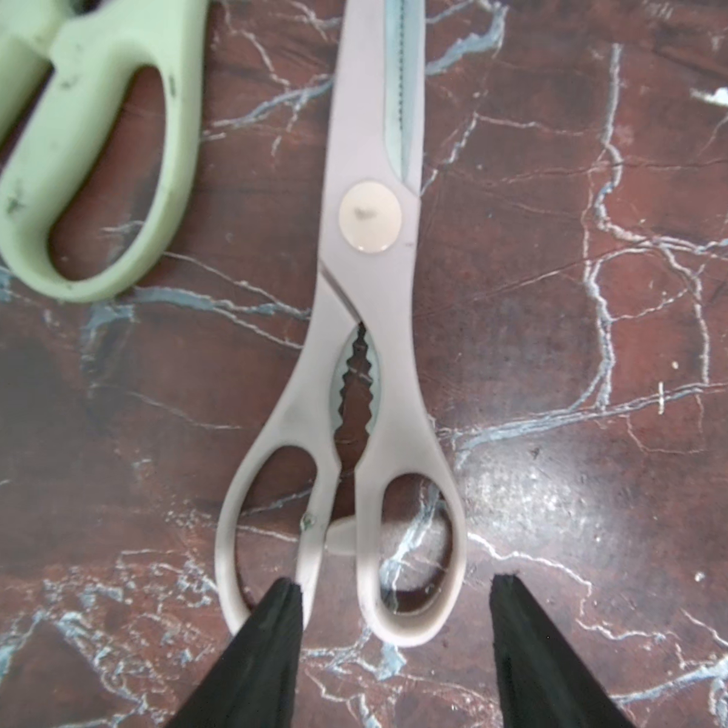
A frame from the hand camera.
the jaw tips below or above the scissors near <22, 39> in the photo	below
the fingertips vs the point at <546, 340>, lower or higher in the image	lower
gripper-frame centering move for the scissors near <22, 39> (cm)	left: 8.6 and up: 10.8
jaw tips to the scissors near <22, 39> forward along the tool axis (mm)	53
